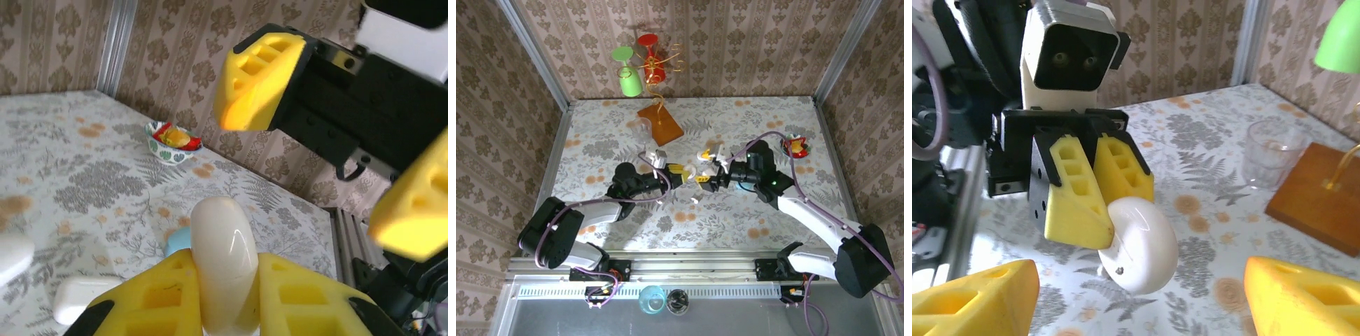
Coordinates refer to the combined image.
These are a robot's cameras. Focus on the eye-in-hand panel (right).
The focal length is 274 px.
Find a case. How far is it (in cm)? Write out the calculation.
Position in the image: (1140, 246)
Edge pixels: (1130, 293), (1149, 202)
Size in the image = sqrt((1149 - 1130)^2 + (293 - 202)^2) = 93 px
Physical size ≈ 4.5 cm
Depth = focal length * physical size / size in the image = 274 * 4.5 / 93 = 13.3 cm
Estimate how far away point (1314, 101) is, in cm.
62.7
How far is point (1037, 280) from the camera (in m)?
0.095
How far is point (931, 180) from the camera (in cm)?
38.3
